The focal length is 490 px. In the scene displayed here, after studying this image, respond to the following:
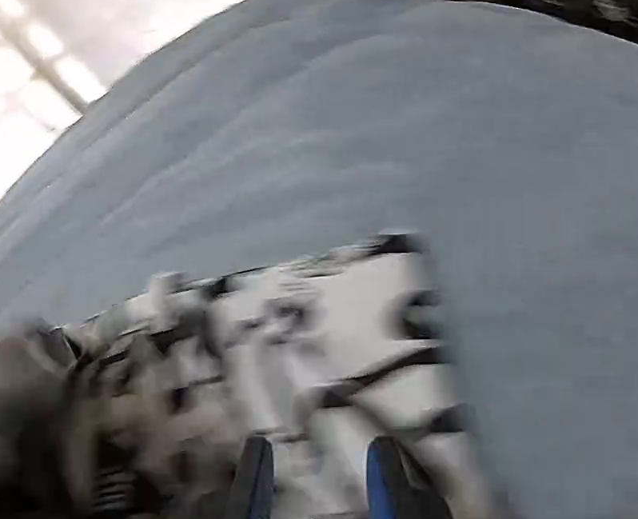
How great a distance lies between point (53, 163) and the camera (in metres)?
0.920

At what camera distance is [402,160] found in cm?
31.1

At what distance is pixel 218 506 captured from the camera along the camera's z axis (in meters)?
0.083

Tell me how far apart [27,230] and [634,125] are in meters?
0.791

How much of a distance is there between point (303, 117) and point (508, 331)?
0.296 metres

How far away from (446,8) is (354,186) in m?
0.296

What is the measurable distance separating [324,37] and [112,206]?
1.060 ft

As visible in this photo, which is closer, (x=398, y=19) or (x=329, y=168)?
(x=329, y=168)

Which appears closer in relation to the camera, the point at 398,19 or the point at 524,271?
the point at 524,271

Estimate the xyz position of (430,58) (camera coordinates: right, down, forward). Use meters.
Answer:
(0.096, -0.177, 0.395)

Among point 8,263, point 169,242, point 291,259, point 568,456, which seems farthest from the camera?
point 8,263

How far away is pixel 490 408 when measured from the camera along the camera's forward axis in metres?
0.175

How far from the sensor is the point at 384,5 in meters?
0.557

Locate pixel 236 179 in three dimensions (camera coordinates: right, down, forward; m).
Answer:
(-0.070, -0.069, 0.411)

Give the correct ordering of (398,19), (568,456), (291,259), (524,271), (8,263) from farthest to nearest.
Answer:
(8,263)
(398,19)
(291,259)
(524,271)
(568,456)

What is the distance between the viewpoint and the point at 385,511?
0.087m

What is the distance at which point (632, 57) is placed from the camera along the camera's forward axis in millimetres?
282

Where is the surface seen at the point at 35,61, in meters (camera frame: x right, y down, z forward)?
(-0.726, -0.541, 1.048)

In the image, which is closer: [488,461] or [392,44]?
[488,461]

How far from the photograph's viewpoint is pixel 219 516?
8.1cm

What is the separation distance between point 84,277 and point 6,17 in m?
0.994

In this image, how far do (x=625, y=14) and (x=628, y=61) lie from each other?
1.096ft

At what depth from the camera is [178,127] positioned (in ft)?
1.941
